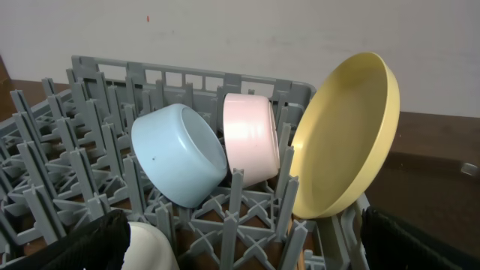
Could you tell me how far to the left or right the plate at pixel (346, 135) is from the fingers? Tell me briefly. 11.6 centimetres right, more or less.
Is the cup leftward or rightward of the gripper? Tell me briefly. Easy: left.
Would you need to slide right to line up with the bowls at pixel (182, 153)? Reply YES or NO. NO.
Tell me whether the jaws would still fall short of the bowls once pushed 7 centimetres along their axis. Reply YES or NO. YES.
in the cam frame, jaws up or down toward the cup
Tell me briefly. In the picture, down.
